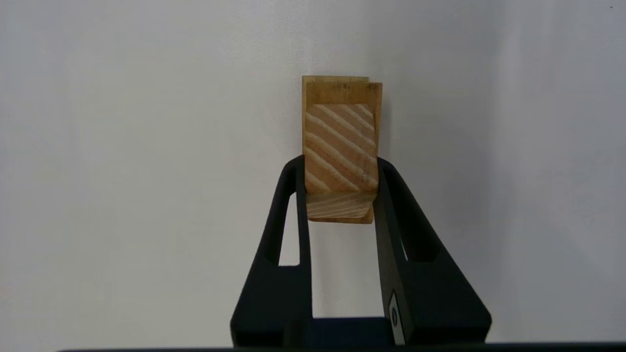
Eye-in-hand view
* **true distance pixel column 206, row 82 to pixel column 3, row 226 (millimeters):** 188
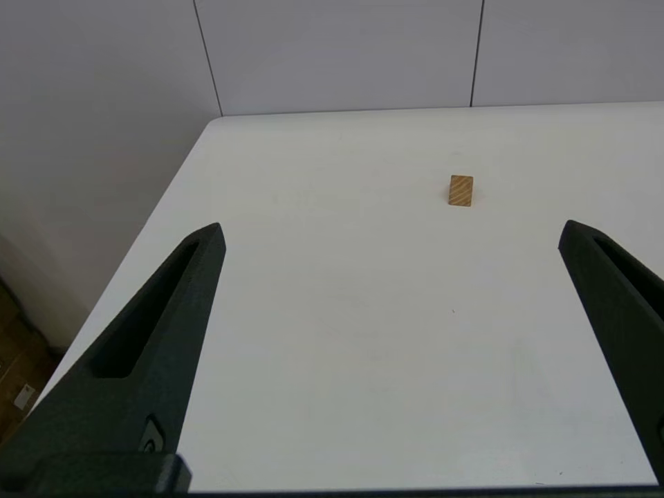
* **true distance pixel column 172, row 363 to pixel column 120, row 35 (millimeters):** 725
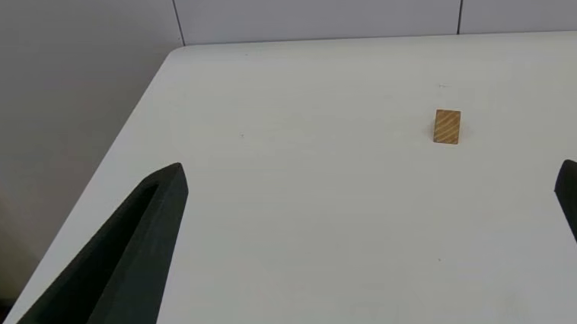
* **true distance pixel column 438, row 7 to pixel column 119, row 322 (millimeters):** 689
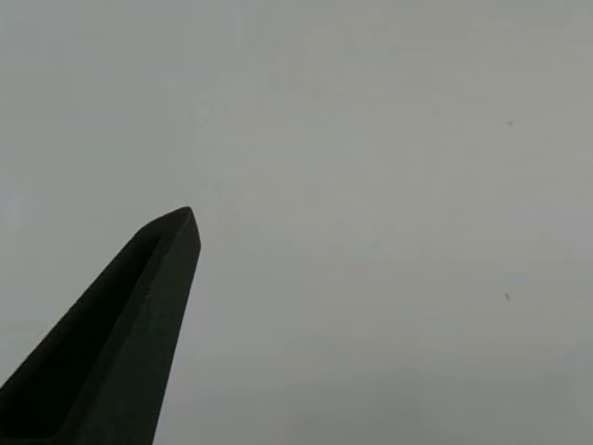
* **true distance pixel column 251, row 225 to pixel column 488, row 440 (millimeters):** 163
